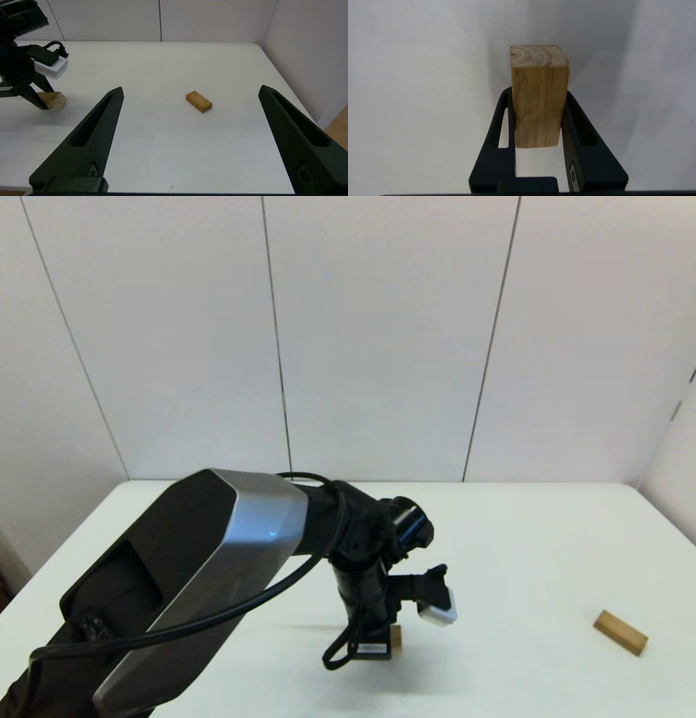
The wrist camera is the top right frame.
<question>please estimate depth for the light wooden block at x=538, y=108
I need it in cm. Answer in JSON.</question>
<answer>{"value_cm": 9.6}</answer>
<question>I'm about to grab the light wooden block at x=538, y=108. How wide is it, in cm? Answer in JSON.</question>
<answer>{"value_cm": 2.8}</answer>
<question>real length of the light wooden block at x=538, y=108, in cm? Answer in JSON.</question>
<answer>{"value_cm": 6.3}</answer>
